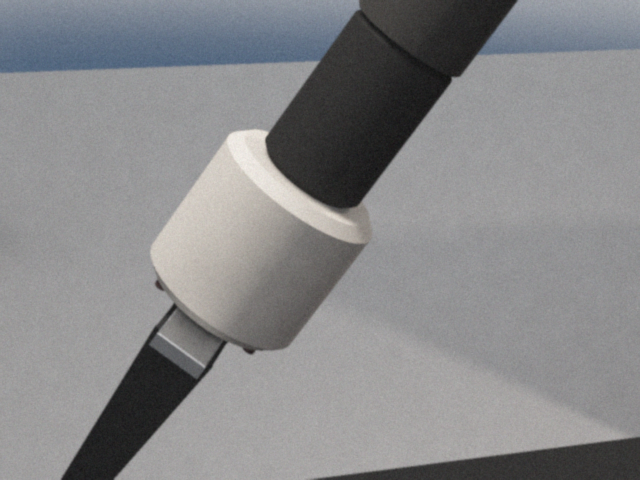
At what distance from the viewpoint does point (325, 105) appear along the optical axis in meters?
0.470

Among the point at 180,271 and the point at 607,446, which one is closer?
the point at 180,271

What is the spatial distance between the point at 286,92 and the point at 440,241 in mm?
1397

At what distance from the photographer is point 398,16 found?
456mm

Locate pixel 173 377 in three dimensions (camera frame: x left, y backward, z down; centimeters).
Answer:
(5.1, -49.0, 4.8)

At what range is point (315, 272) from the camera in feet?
1.581

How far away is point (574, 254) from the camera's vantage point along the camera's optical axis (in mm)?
3406

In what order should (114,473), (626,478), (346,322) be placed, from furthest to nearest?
(346,322), (626,478), (114,473)

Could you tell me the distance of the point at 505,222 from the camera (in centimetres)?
359.7

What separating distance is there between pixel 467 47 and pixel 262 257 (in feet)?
0.322

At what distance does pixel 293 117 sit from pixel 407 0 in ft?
0.188

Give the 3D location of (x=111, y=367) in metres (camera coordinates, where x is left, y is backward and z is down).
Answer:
(0.409, -2.742, 0.250)

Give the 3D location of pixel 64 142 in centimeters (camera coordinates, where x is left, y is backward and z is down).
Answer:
(74.6, -408.2, -28.5)

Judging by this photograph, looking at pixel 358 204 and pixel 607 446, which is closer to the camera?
pixel 358 204

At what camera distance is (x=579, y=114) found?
4579 mm

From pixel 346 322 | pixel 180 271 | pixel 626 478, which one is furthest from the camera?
pixel 346 322

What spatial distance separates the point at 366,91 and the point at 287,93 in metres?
4.241

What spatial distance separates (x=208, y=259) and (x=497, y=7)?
5.07 inches

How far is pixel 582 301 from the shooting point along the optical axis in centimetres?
313.8

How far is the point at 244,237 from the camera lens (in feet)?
1.554

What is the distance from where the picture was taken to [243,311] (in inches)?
18.99

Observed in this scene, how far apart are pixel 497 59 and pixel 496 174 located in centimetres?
138.3
